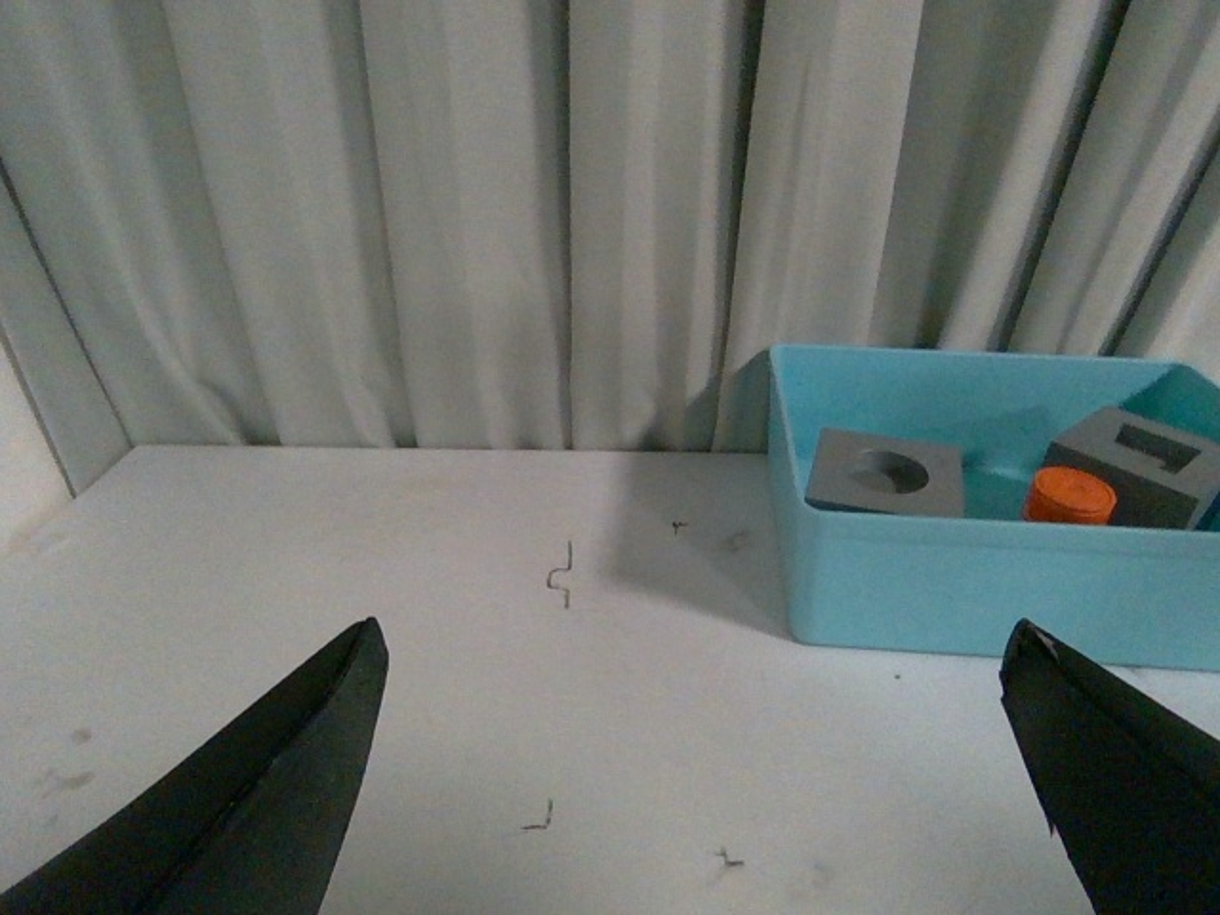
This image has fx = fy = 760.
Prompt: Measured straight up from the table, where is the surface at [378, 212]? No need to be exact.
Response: 20cm.

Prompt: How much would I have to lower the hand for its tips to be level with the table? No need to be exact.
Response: 27cm.

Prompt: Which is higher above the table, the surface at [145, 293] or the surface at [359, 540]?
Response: The surface at [145, 293].

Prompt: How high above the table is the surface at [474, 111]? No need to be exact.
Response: 27cm.

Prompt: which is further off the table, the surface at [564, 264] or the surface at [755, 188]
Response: The surface at [755, 188].

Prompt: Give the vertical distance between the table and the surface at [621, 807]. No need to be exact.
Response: 0cm.

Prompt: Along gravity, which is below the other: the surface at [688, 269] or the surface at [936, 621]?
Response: The surface at [936, 621].

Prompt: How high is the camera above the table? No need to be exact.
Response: 34cm.

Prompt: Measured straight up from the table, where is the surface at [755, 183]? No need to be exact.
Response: 23cm.

